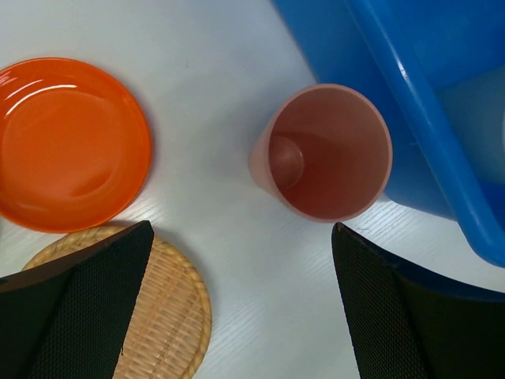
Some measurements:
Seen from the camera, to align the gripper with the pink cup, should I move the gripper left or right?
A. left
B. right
B
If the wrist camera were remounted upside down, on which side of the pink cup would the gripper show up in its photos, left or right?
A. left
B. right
B
